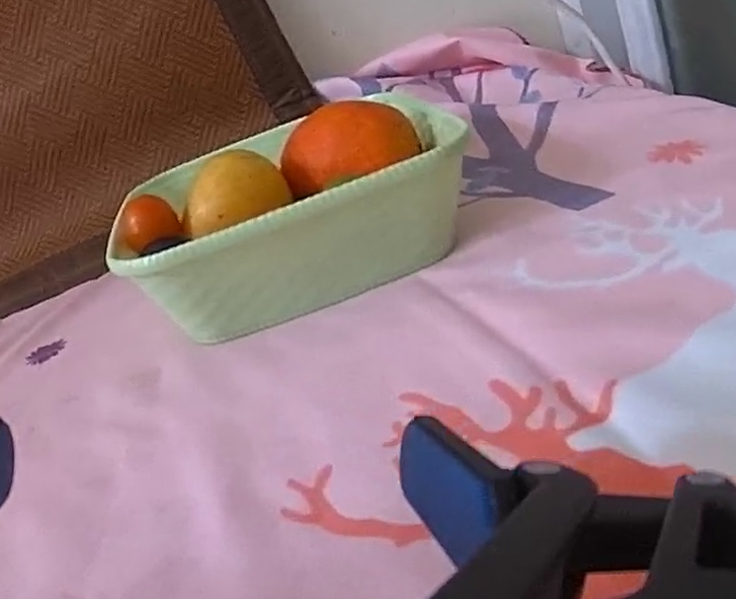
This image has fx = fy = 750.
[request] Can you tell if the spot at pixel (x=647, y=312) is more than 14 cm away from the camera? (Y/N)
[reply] Y
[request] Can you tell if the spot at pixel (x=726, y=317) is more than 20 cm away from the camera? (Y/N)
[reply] Y
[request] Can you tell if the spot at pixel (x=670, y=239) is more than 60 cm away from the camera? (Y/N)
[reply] N
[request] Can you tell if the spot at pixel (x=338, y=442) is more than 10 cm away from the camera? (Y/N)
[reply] Y
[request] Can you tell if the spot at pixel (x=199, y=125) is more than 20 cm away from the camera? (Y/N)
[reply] Y
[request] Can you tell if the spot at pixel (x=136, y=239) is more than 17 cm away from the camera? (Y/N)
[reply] Y
